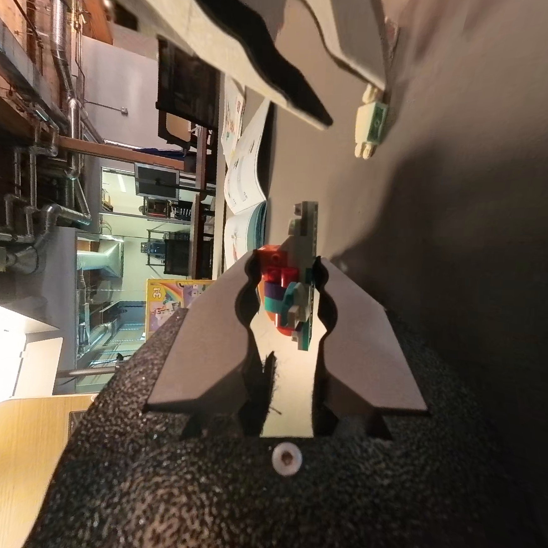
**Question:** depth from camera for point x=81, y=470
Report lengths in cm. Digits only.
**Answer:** 5.1

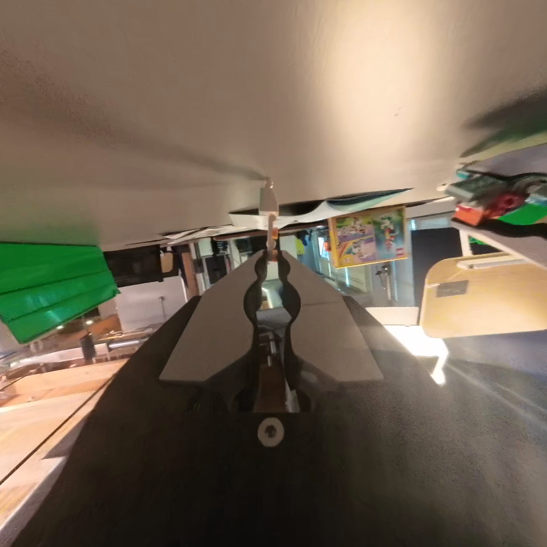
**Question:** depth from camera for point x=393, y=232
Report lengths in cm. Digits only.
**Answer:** 60.6

